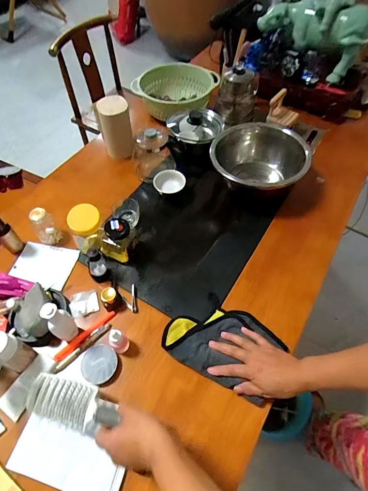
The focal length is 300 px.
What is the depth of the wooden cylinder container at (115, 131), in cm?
86.0
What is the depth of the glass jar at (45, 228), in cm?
73.4
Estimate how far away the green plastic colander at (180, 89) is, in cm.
101.6
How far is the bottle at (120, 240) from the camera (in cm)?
70.2
